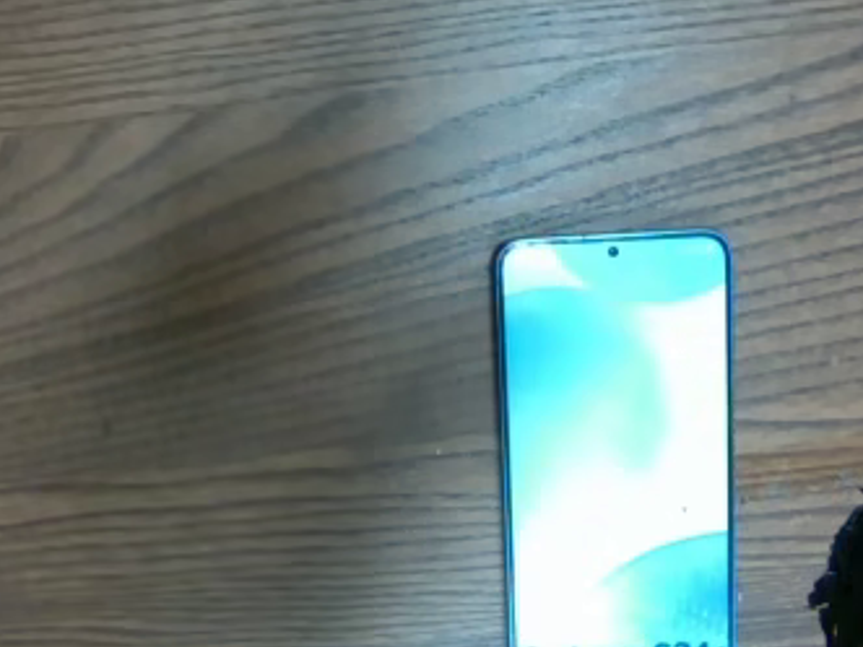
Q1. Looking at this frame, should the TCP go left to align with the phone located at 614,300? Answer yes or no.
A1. no

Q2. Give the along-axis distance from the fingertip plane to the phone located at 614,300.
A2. 6.7 in

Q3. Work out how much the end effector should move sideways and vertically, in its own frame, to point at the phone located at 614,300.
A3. 3.0 in right, 2.2 in down

